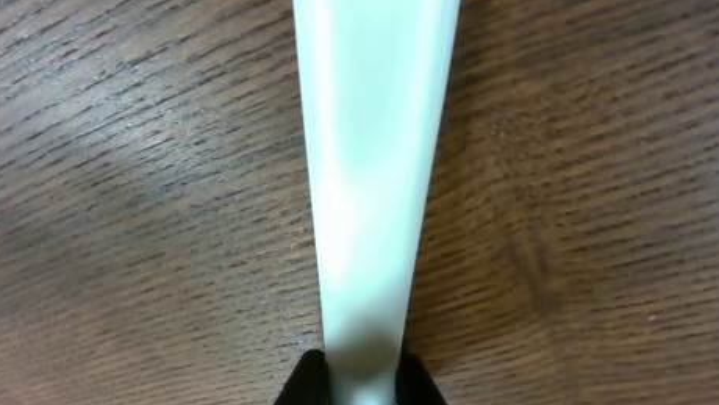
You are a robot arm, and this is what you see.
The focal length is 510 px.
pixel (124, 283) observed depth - 4.0 inches.
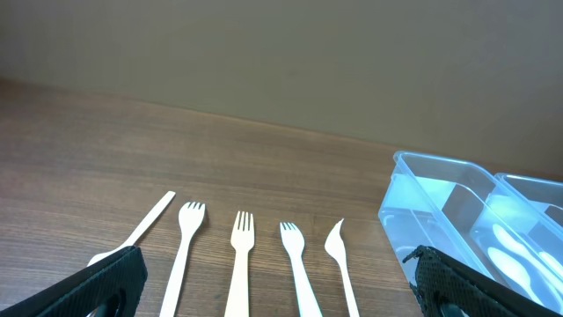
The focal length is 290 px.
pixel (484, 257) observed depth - 14.7 inches.
